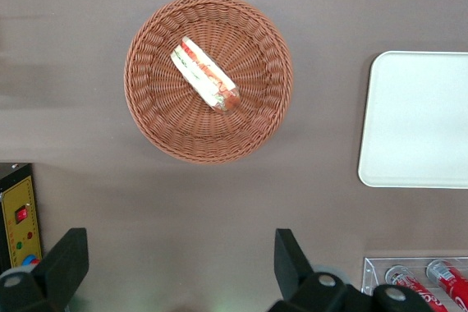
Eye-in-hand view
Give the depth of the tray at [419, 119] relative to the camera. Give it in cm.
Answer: 61.4 cm
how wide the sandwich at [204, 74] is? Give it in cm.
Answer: 5.0 cm
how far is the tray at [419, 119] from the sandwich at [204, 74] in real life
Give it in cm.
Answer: 43.7 cm
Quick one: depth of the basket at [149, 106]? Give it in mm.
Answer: 596 mm
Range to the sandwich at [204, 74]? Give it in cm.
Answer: 49.6 cm
